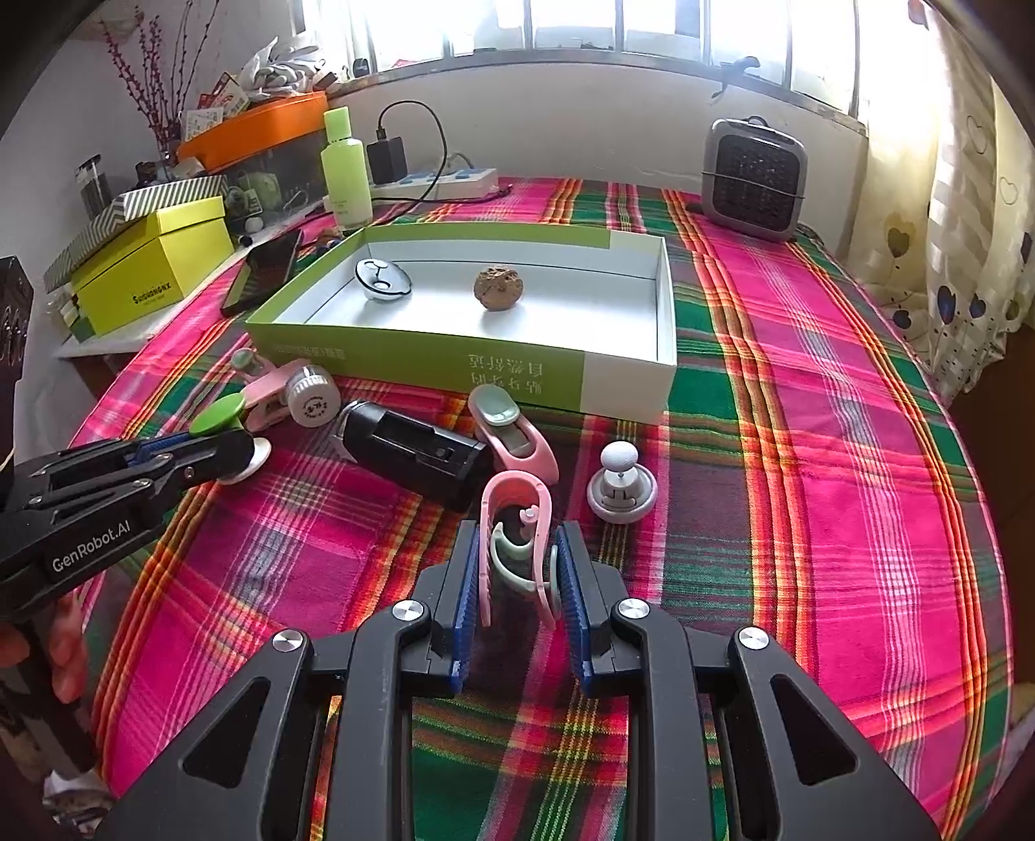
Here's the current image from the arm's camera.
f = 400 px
<question>If the photo were rotated 180 degrees, which side would the grey heater end up on, left or right?</question>
<answer>Left.</answer>
<question>Cropping away the half of the image with the grey heater, which half would be kept, left or right?</question>
<answer>Left.</answer>
<question>If a cord tied at the lens exactly reached the walnut, would it be too short for the pink loop-shaped clip?</question>
<answer>No.</answer>
